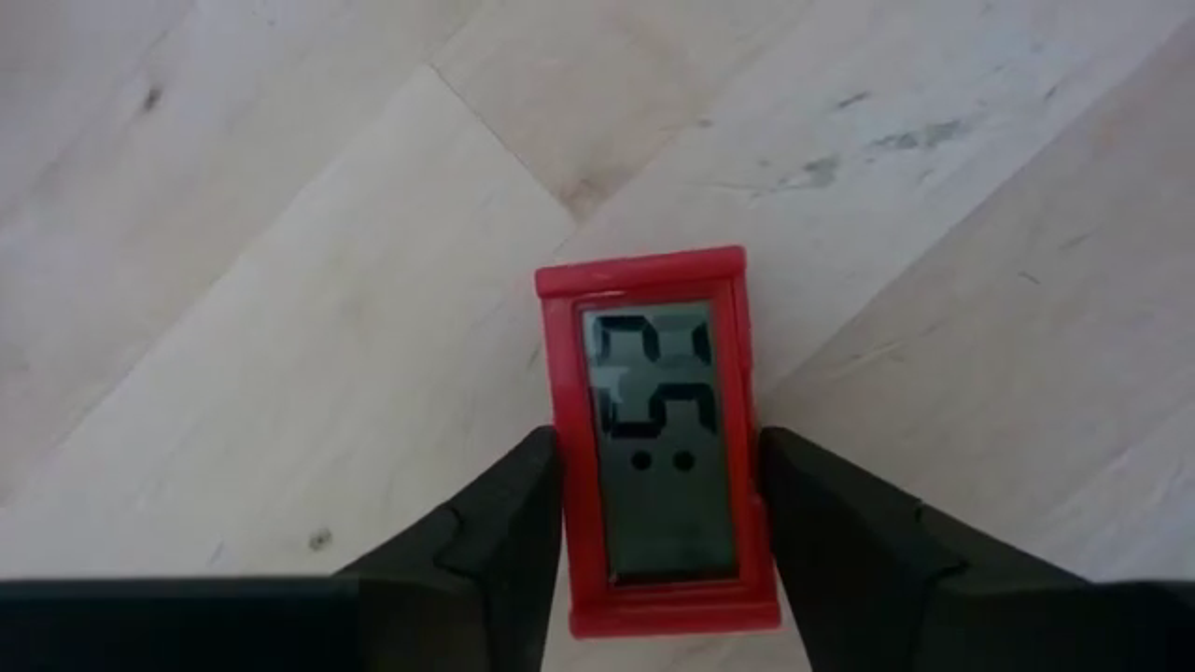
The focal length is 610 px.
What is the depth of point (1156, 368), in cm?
9.9
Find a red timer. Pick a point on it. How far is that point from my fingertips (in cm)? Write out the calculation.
Where the fingertips would meet: at (658, 447), depth: about 11.0 cm
Red timer: at (645, 314), depth: about 9.7 cm
Forward = object depth - fingertip depth = 9.7 - 11.0 = -1.3 cm
Right of the fingertips: about -0.3 cm
Down from the fingertips: about -2.3 cm
Straight-line distance = sqrt(forward^2 + right^2 + down^2) = sqrt((-1.3)^2 + (-0.3)^2 + (-2.3)^2) = 2.7 cm
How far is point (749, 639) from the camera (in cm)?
11.0
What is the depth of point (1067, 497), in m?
0.102
